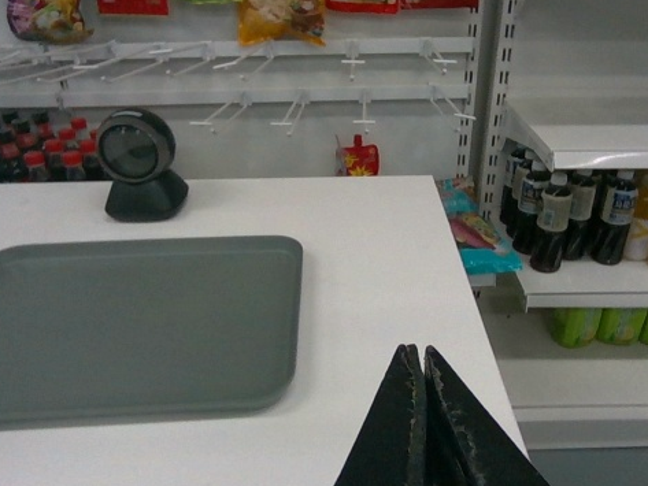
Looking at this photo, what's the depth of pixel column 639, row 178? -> 104.0cm
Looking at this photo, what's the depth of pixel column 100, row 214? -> 73.7cm
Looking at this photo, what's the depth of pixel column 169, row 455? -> 40.5cm
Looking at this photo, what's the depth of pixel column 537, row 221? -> 106.0cm
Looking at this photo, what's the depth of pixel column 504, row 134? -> 118.5cm
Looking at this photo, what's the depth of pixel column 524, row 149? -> 115.1cm
